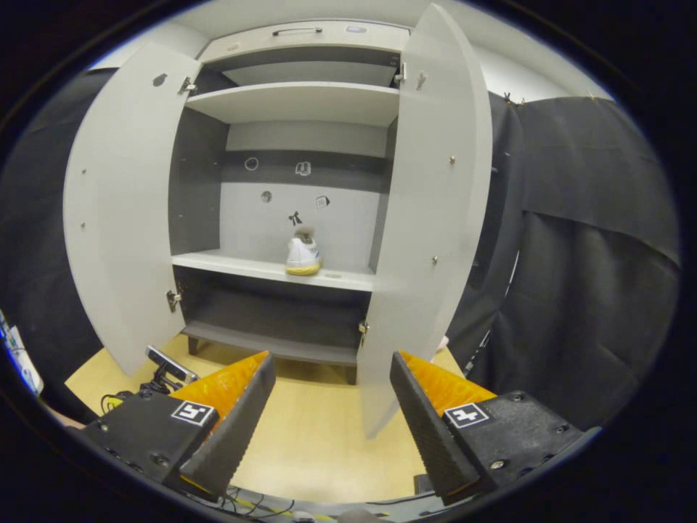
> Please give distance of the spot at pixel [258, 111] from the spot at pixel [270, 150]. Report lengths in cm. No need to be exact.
About 15 cm.
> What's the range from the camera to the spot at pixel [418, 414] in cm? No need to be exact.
The depth is 9 cm.
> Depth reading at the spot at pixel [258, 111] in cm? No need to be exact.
46 cm, roughly.
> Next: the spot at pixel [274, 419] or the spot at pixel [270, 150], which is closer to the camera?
The spot at pixel [274, 419] is nearer the lens.
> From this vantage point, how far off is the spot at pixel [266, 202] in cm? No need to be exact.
Somewhere near 64 cm.
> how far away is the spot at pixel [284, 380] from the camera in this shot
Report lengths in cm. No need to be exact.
Somewhere near 52 cm.
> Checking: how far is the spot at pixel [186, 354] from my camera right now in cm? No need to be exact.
Its depth is about 52 cm.
